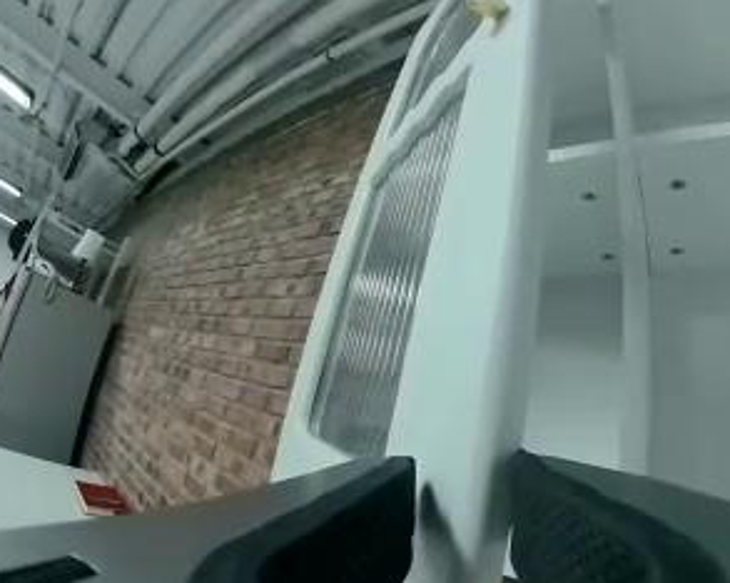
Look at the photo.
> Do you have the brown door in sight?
No
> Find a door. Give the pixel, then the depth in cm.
(467,215), 13.6 centimetres
